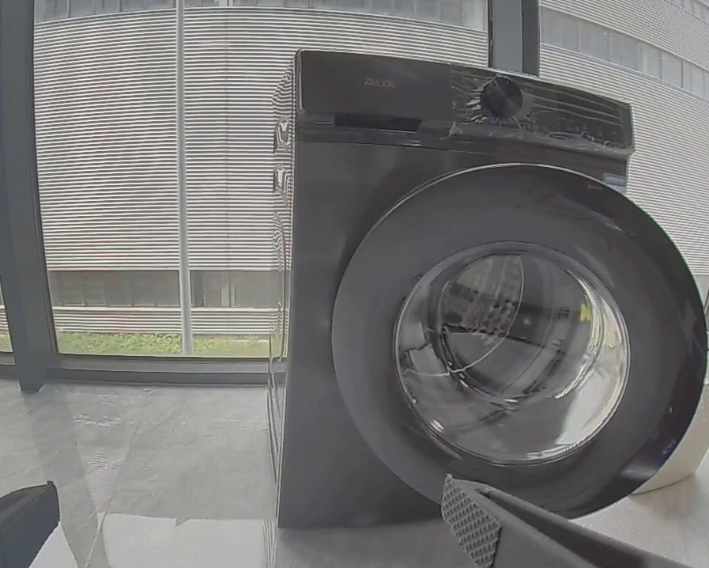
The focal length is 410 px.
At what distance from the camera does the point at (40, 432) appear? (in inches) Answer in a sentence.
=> Looking through the camera, the point at (40, 432) is about 32.6 inches away.
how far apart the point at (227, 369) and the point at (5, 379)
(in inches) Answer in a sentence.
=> The distance of the point at (227, 369) from the point at (5, 379) is about 30.1 inches.
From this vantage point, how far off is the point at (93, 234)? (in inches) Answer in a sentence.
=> Measured from the camera, the point at (93, 234) is 41.5 inches away.
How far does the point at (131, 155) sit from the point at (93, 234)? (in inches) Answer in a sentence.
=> The distance from the point at (93, 234) to the point at (131, 155) is 10.6 inches.
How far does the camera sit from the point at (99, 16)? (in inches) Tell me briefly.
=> The point at (99, 16) sits 34.7 inches from the camera.
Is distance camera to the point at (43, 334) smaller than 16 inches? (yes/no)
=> no
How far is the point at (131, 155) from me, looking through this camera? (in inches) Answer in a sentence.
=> The point at (131, 155) lies at roughly 40.3 inches from the camera.
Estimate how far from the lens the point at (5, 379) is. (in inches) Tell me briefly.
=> The scene depth at the point at (5, 379) is 39.7 inches.
